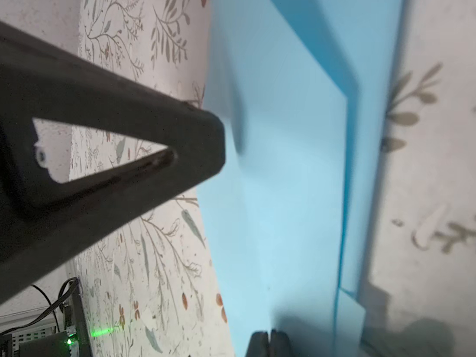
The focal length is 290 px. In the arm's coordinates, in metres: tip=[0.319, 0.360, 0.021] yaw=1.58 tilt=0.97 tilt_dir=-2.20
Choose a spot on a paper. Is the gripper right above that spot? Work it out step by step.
Paper: at (290, 178)
Spot straight below the gripper: (283, 343)
Gap right in the picture ≈ 0.008 m
Gap up in the picture ≈ 0.052 m
Picture right, in the arm's axes = (cos(yaw), sin(yaw)) = (cos(1.58), sin(1.58)) = (-0.009, 1.000)
Picture up, in the arm's axes = (-sin(yaw), cos(yaw)) = (-1.000, -0.009)
Move = gap right × picture right + gap up × picture up = 0.008 × (-0.009, 1.000) + 0.052 × (-1.000, -0.009) = (-0.052, 0.008) m
Goal = tip + move = (0.319, 0.360) + (-0.052, 0.008) = (0.267, 0.368) m
Distance to move = √((-0.052)² + 0.008²) = 0.053 m
Lined up (within 0.02 m)? 0.053 ≥ 0.02, so no
